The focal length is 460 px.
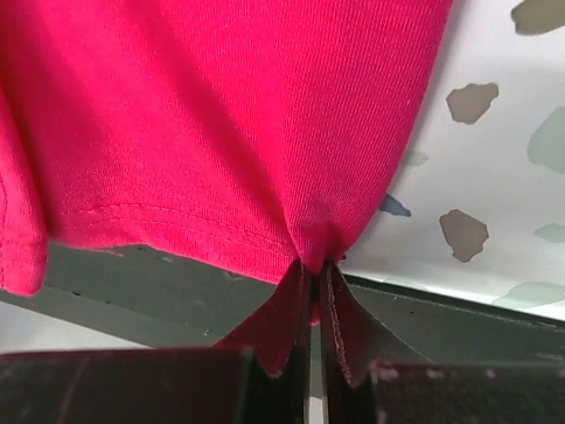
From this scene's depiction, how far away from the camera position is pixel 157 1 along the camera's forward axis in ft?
0.32

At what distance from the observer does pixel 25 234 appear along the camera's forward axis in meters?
0.16

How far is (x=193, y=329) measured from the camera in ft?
0.74

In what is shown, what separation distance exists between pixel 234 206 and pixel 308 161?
0.109ft

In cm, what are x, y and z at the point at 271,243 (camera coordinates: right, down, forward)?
(-0.3, 0.9, 13.8)

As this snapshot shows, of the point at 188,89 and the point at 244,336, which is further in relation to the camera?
the point at 188,89

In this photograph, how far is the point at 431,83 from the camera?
0.293 ft

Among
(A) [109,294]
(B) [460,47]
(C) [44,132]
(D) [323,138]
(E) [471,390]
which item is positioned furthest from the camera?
(A) [109,294]

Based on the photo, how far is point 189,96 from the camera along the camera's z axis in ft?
0.36

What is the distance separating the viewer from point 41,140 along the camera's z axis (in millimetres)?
138

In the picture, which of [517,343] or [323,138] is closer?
[323,138]

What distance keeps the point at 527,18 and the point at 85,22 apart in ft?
0.30

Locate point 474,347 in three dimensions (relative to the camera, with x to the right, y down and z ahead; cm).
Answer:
(6.6, 4.7, 15.3)

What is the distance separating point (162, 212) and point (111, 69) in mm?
47

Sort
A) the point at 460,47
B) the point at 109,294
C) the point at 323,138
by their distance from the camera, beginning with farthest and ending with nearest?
the point at 109,294
the point at 323,138
the point at 460,47

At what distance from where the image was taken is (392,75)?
88 millimetres

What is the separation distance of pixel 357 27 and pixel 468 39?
20mm

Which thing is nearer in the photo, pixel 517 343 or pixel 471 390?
pixel 471 390

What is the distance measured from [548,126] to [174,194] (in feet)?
0.33

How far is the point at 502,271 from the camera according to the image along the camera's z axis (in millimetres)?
122

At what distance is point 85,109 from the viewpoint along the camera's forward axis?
129mm

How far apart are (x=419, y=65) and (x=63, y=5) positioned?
0.262ft

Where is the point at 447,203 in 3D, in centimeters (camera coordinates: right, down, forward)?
(4.1, -0.2, 11.2)
